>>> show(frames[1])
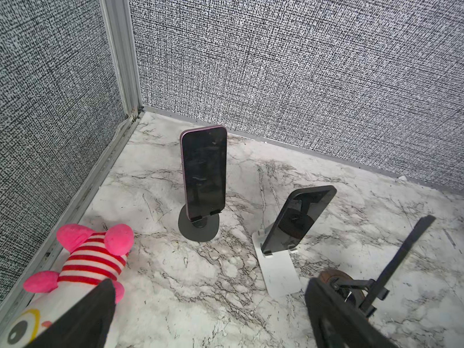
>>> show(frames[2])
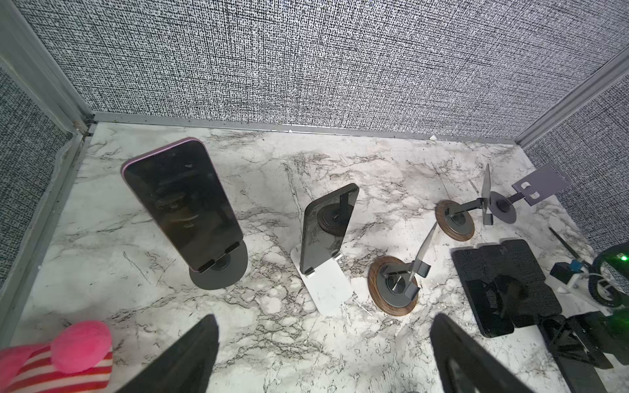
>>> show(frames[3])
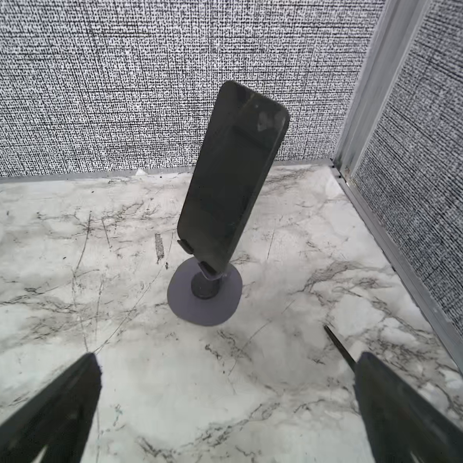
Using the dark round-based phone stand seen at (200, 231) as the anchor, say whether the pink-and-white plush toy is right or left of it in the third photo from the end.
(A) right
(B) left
(B) left
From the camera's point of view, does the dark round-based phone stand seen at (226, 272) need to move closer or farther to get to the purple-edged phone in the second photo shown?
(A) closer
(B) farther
(A) closer
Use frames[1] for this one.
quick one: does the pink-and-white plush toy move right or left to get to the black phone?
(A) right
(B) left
(A) right
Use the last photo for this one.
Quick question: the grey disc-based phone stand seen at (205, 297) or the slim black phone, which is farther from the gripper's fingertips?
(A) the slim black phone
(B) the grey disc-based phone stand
(B) the grey disc-based phone stand
